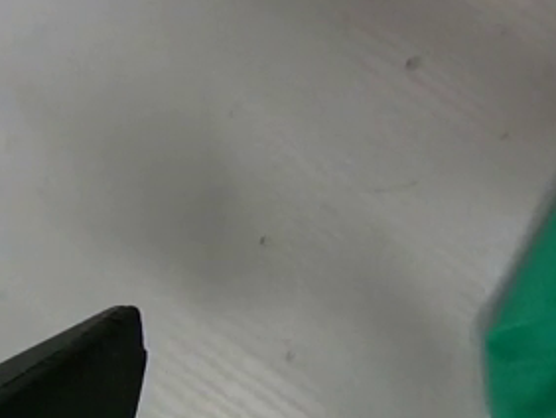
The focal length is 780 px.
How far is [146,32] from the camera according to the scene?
0.218m

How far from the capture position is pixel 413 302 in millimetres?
220

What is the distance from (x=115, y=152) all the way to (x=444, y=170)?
9.1 centimetres

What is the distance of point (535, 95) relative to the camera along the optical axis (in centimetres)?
21.1

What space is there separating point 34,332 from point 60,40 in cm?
8.1

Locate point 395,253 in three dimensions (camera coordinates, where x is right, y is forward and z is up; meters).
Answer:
(0.034, 0.219, -0.013)

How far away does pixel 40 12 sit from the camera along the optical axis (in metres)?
0.219

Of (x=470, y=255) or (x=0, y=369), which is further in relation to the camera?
(x=470, y=255)

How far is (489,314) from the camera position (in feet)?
0.717

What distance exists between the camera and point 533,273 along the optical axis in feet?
0.689

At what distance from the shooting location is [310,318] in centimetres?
22.3

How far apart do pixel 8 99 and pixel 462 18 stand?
0.410 ft

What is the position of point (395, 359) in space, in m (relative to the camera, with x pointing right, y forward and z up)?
(0.034, 0.222, -0.043)

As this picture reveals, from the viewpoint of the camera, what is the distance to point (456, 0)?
210 millimetres

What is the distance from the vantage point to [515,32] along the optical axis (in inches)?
8.23

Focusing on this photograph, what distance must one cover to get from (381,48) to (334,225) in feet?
0.167

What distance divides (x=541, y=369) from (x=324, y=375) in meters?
0.062

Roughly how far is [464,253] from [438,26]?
64 millimetres

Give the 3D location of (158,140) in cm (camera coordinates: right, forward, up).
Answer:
(-3.2, 22.1, 1.9)

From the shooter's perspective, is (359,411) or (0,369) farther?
(359,411)
